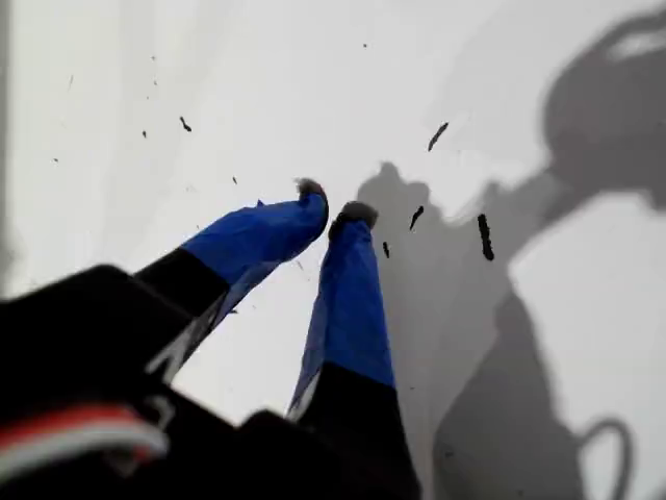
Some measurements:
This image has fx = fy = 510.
Judging by eye, the spot at (663, 194) is 15.7 cm from the camera.
The straight-line distance between the spot at (196, 182) and the spot at (561, 390) is 18.6 cm.
The picture puts the spot at (561, 390) at a depth of 17.8 cm.
